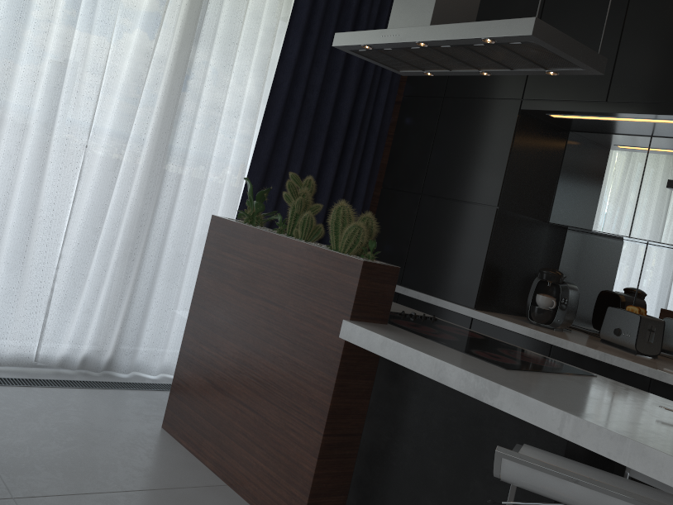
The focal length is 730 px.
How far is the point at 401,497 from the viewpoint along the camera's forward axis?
2.42m

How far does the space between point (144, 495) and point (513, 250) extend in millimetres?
2393

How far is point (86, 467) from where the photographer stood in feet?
8.79

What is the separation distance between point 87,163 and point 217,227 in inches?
34.4

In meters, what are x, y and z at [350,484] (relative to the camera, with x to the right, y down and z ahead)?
(0.05, 0.79, 2.60)

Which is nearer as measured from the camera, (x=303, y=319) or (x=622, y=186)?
(x=303, y=319)

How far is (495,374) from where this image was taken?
2.08m

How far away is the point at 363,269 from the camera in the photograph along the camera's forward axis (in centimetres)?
245

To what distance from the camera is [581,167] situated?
4143mm

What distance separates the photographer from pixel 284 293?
8.99ft

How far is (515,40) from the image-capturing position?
243 cm

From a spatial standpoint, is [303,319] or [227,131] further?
[227,131]

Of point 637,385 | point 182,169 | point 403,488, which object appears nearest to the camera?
point 403,488

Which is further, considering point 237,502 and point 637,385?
point 637,385

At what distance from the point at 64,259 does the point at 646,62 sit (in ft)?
9.70

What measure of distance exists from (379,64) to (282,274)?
1.13 m

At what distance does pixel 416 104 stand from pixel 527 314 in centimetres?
146

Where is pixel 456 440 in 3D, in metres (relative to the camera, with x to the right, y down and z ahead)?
(0.36, 0.57, 2.28)

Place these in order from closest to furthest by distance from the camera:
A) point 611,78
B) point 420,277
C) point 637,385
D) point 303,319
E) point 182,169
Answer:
point 303,319
point 637,385
point 611,78
point 182,169
point 420,277

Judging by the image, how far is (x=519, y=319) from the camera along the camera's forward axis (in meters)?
4.05

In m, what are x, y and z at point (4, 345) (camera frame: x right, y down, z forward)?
(-1.58, 0.44, 3.48)

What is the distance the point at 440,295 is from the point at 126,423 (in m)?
1.84

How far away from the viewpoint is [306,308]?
263cm
